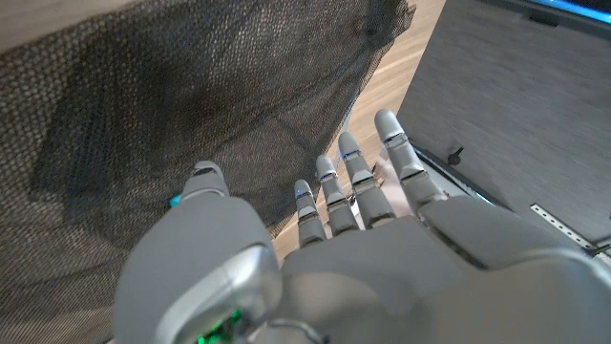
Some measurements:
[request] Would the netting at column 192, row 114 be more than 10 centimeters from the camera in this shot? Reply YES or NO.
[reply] YES
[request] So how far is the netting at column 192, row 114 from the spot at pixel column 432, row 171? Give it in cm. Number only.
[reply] 199.4
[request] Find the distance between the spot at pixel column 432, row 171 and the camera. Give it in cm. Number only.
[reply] 179.1
